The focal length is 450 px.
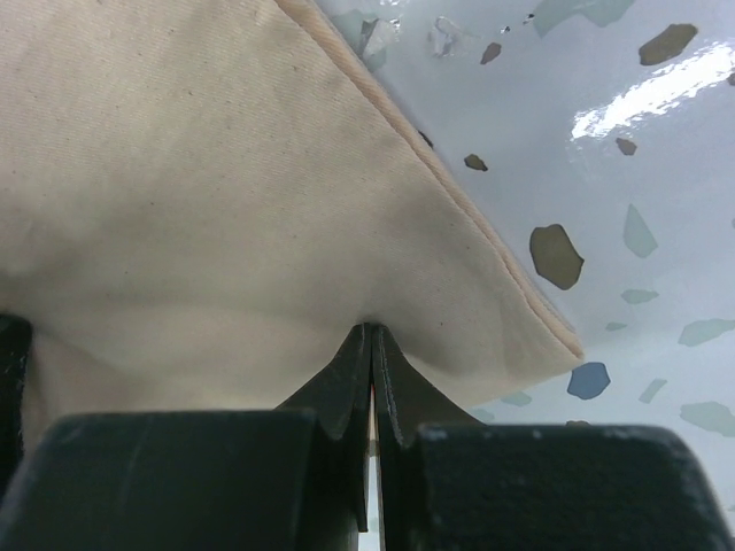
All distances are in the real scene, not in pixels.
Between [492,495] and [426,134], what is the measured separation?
0.325 feet

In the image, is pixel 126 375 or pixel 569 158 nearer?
pixel 569 158

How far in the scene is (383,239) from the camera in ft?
0.42

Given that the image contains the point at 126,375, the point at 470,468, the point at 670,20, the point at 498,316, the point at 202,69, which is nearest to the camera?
the point at 470,468

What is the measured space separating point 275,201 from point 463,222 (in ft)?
0.17

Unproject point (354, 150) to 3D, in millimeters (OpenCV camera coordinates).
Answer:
(-6, -34, 117)

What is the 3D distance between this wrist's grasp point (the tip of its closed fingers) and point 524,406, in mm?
57

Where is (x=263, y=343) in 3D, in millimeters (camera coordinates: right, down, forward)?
(-38, 21, 154)

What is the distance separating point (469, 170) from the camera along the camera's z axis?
11.6 cm

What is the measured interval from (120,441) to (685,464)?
4.1cm

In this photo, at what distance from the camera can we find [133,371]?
16.8 centimetres

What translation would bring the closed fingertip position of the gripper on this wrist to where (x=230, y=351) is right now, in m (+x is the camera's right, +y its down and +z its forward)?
(-0.050, 0.006, 0.008)

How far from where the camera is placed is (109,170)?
0.416 feet

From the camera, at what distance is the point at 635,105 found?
9.9cm

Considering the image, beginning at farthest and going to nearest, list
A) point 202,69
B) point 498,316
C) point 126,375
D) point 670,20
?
point 126,375, point 498,316, point 202,69, point 670,20

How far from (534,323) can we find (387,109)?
72 mm

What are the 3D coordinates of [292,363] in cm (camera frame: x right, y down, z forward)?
(-2.9, 2.8, 15.7)

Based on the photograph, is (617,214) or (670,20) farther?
(617,214)

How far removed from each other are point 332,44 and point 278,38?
0.01m

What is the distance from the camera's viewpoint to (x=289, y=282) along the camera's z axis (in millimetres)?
139

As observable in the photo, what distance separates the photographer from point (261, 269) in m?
0.14

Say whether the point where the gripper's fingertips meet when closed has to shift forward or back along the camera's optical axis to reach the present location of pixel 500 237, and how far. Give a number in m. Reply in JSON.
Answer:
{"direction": "back", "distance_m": 0.026}

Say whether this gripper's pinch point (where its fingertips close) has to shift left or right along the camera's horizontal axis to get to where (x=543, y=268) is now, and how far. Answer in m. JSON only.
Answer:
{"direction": "right", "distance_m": 0.048}

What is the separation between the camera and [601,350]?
0.440 feet

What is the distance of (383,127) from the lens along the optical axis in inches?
4.46

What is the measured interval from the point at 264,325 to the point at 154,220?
0.05m

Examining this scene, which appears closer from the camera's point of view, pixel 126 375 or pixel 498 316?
pixel 498 316
